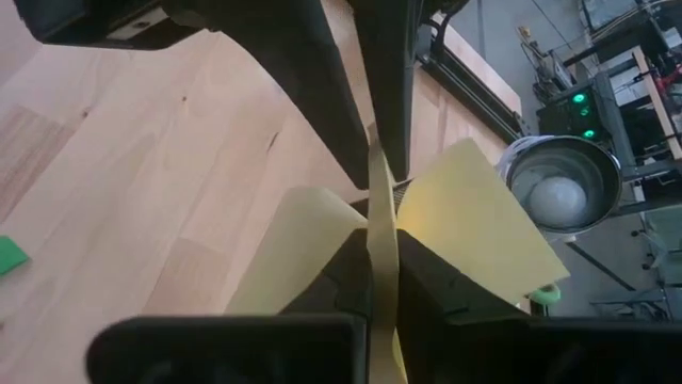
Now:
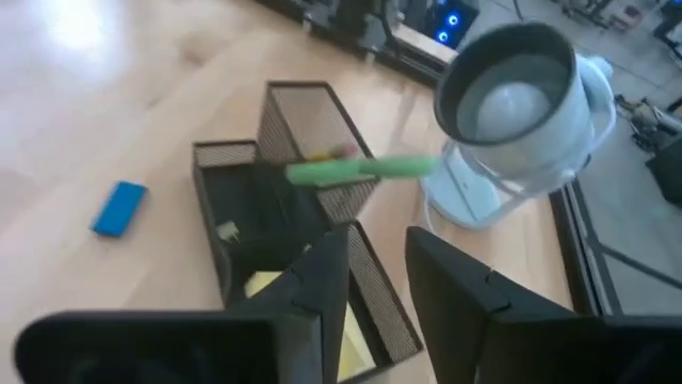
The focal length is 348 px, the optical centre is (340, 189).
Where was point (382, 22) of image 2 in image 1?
[435, 30]
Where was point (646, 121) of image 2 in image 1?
[546, 72]
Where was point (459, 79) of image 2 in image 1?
[523, 156]
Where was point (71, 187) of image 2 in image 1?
[244, 251]
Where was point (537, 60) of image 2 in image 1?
[582, 162]
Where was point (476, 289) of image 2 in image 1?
on the gripper
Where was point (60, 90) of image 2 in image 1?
[194, 131]
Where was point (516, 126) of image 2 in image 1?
[560, 216]
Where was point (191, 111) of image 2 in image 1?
[302, 147]
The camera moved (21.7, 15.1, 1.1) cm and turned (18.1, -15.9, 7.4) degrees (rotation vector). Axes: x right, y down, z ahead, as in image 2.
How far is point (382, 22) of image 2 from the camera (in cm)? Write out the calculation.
Same point in image 1: (435, 30)
Lens distortion: small
Corrected for the turn = (435, 30) rotated by (-18.1, 15.9, -7.4) degrees = (519, 123)
Parallax in x = 519 − 382 = 137 px
Pixels from centre = 519 − 340 = 179 px
Depth = (focal length × move right − pixels from centre × move ahead) ÷ parallax = (348 × 21.7 − 179 × 1.1) ÷ 137 = (7551.6 − 196.9) ÷ 137 = 7354.7 ÷ 137 = 53.7 cm
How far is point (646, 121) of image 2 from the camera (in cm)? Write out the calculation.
Same point in image 1: (546, 72)
Lens distortion: small
Corrected for the turn = (546, 72) rotated by (-18.1, 15.9, -7.4) degrees = (669, 138)
Parallax in x = 669 − 646 = 23 px
Pixels from centre = 669 − 340 = 329 px
Depth = (focal length × move right − pixels from centre × move ahead) ÷ parallax = (348 × 21.7 − 329 × 1.1) ÷ 23 = (7551.6 − 361.9) ÷ 23 = 7189.7 ÷ 23 = 312.6 cm
